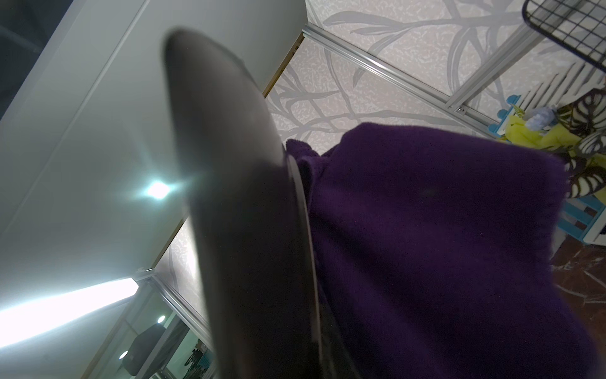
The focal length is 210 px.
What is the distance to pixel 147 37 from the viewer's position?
1.318m

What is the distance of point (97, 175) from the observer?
1526mm

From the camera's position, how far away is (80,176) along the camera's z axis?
1440 millimetres

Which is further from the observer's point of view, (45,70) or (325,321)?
(45,70)

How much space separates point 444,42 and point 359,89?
25.9 cm

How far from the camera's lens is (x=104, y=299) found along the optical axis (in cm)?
57.9

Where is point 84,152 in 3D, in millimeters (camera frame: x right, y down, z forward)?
(-1379, -233, 1384)

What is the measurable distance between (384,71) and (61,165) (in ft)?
6.152

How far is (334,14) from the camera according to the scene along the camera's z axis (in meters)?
0.656

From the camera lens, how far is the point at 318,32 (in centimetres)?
74.6

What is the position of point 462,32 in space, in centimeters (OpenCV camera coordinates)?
(37.4, -33.2, 47.7)

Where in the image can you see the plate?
[236,196]

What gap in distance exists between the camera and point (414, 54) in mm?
600

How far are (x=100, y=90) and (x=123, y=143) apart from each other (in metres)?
0.380

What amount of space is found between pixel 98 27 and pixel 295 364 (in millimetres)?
1718

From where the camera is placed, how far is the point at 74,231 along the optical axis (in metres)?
1.605

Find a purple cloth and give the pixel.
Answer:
[442,245]

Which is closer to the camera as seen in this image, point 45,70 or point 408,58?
point 408,58

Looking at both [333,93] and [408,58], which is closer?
[408,58]
